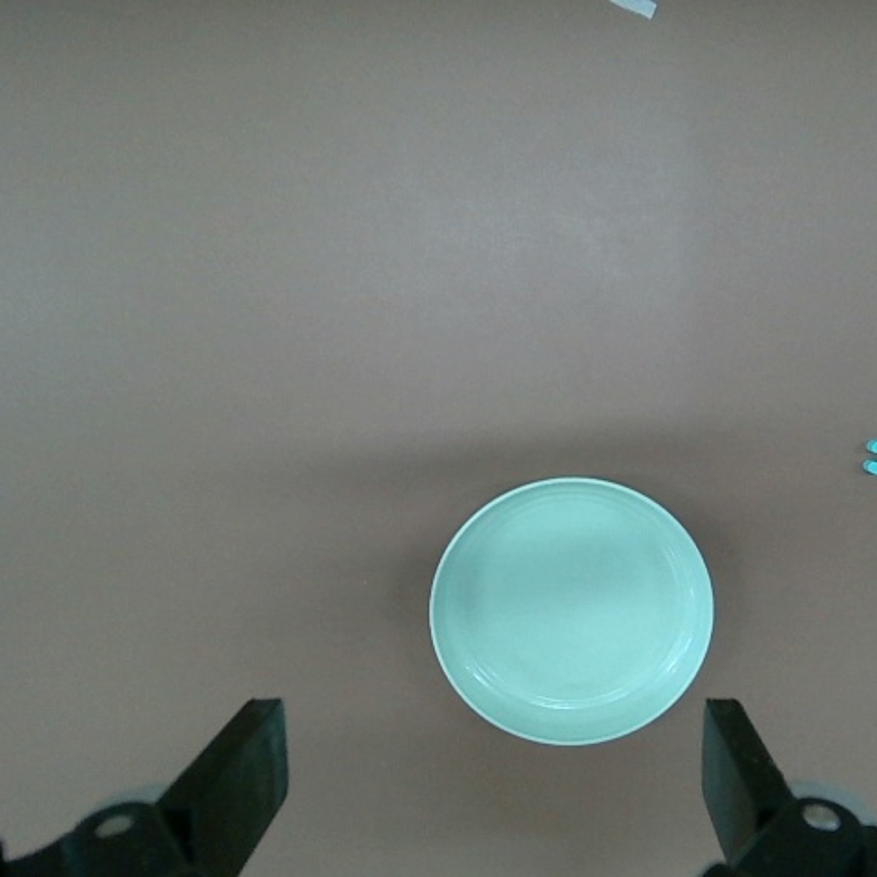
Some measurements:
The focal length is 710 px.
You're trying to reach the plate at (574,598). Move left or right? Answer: right
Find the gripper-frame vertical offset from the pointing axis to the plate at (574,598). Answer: down by 7.8 centimetres
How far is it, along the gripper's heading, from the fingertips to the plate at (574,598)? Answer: 34.3 centimetres
